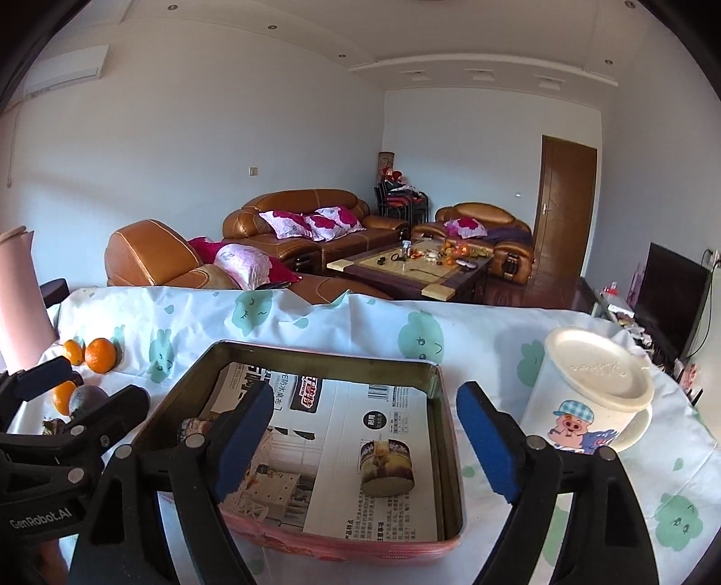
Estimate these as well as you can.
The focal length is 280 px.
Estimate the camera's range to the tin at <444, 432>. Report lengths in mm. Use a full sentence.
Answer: The depth of the tin at <444, 432> is 168 mm.
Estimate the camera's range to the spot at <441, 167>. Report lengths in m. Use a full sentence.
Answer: In camera coordinates, the spot at <441, 167> has a depth of 3.811 m.
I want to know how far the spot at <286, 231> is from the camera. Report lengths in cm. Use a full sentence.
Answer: The spot at <286, 231> has a depth from the camera of 223.9 cm.
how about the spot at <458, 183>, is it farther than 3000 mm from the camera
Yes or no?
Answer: yes
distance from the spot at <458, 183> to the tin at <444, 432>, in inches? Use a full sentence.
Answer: Between the spot at <458, 183> and the tin at <444, 432>, the distance is 172.3 in.
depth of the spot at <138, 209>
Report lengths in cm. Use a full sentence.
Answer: The spot at <138, 209> sits 161.1 cm from the camera.
